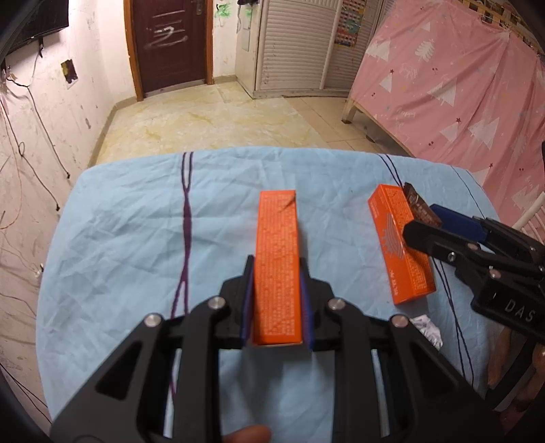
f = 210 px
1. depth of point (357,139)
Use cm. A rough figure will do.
Depth: 160 cm.
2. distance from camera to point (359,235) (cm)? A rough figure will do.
15 cm or so.
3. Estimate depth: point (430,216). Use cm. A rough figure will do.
I'd say 13 cm.
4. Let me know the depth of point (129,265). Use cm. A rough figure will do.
Close to 11 cm.
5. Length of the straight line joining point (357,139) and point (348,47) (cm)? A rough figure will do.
I'd say 113 cm.
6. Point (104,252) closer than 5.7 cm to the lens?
no
